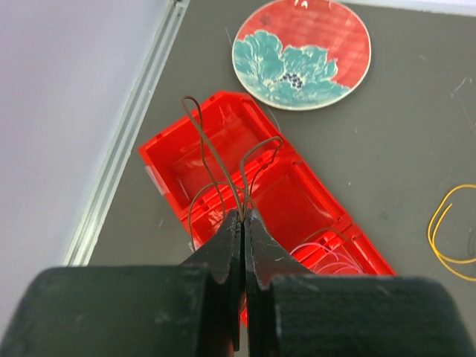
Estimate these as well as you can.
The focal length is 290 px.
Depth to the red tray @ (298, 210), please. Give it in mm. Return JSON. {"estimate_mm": 418}
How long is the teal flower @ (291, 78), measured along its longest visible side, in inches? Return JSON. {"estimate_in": 7.5}
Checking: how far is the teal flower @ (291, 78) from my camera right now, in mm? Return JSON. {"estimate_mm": 469}
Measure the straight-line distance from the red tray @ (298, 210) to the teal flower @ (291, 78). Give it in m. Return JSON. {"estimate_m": 0.214}
